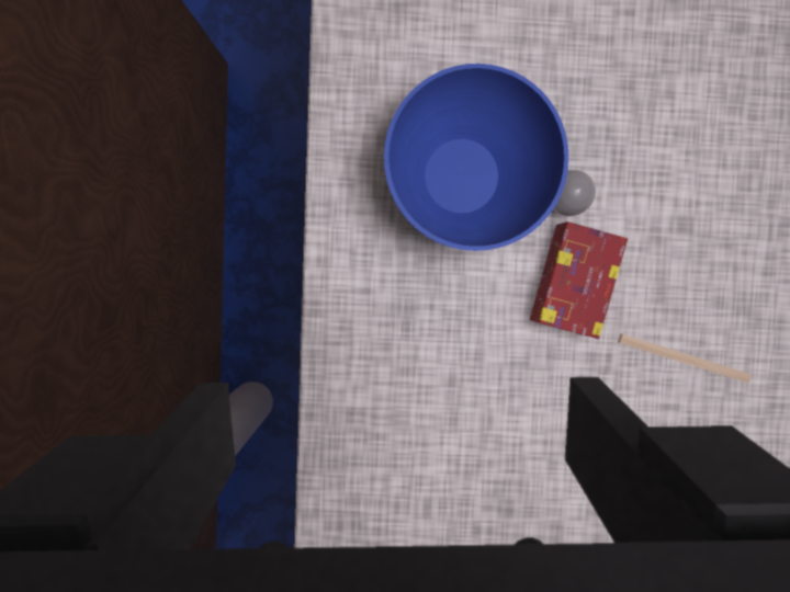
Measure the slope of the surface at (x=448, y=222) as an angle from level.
about 54°
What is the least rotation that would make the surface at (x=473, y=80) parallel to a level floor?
about 77°
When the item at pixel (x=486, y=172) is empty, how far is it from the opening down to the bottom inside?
about 2.8 inches
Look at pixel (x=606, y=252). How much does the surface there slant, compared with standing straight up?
about 90°
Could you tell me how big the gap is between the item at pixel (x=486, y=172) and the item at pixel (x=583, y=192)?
about 0.7 inches
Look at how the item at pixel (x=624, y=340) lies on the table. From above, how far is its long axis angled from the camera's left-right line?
about 17°
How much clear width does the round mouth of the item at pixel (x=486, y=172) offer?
about 5.2 inches
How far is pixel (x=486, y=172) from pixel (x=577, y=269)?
about 4.6 inches
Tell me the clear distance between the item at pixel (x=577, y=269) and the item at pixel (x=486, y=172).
about 1.4 inches
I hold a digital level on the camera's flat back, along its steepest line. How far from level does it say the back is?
about 3°
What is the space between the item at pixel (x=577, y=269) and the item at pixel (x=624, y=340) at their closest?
about 1.2 inches
